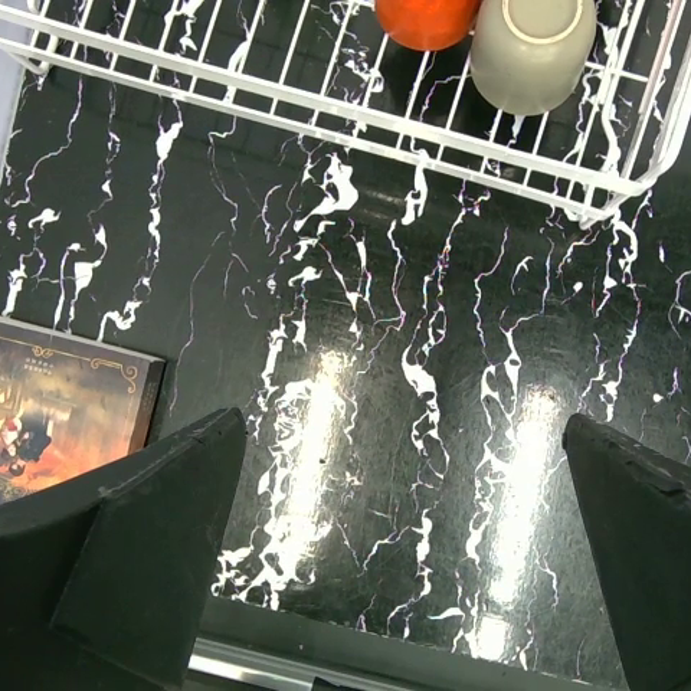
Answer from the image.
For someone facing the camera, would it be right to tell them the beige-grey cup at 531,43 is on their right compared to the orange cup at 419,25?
no
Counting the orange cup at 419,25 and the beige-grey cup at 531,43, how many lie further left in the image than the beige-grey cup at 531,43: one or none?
one
